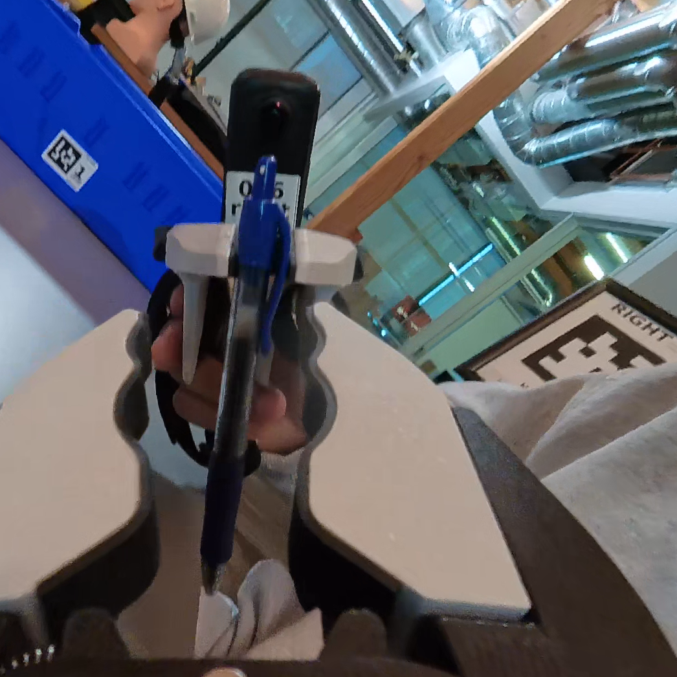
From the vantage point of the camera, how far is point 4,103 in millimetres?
376

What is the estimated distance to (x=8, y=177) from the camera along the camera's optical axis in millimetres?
346

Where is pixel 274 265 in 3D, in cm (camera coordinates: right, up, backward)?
(-2.0, 2.1, -14.8)

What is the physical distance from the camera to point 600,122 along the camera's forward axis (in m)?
3.663

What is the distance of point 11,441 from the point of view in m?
0.075

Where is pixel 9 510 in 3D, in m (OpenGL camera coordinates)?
(-0.047, -0.024, -0.065)

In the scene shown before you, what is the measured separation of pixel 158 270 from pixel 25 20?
213 millimetres

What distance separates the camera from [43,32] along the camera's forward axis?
14.21 inches

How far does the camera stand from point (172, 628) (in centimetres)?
19.1

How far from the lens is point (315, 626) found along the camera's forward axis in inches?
11.10

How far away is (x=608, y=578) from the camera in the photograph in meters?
0.073

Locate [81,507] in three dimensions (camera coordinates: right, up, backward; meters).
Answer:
(-0.037, -0.024, -0.067)

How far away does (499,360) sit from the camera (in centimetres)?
94.7
